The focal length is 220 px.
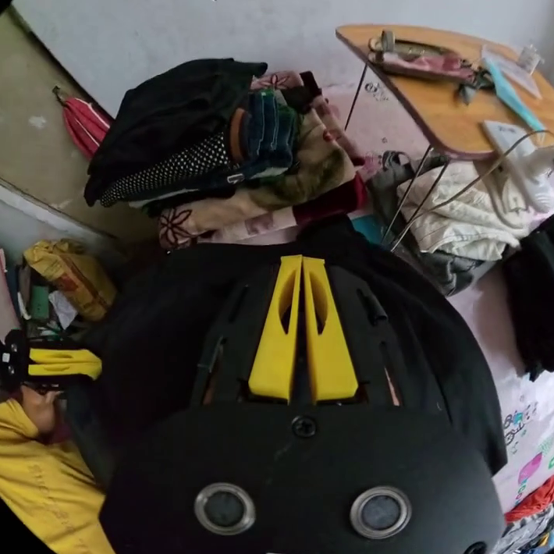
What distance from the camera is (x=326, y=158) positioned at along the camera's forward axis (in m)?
0.466

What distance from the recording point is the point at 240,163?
0.381 metres

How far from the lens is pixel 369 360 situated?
0.065 meters

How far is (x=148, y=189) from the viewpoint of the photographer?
0.409m

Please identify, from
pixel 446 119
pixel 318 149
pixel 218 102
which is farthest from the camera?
pixel 318 149

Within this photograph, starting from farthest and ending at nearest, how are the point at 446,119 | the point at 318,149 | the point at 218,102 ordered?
the point at 318,149
the point at 218,102
the point at 446,119

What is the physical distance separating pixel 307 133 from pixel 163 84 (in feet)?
1.276

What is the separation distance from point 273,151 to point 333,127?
0.896ft

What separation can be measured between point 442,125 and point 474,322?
1.980 feet

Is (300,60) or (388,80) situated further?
(300,60)

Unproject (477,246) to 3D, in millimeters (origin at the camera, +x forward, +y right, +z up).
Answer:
(424, 540, 72)

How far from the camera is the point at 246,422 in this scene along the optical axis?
0.159 feet

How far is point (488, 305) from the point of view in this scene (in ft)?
1.617

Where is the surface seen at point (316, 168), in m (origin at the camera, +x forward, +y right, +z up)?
(0.475, 0.091, 0.259)

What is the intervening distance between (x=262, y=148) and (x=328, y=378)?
43.1cm

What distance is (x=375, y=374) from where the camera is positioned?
0.199ft

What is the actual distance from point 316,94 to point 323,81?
0.764 feet

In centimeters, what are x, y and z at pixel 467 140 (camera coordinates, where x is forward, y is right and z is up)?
(19.2, 27.0, 19.1)

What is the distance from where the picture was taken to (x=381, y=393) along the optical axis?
5.5cm

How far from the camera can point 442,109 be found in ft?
0.681

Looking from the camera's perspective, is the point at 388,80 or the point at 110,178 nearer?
the point at 388,80

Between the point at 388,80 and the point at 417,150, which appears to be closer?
the point at 388,80

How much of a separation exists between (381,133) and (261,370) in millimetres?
921
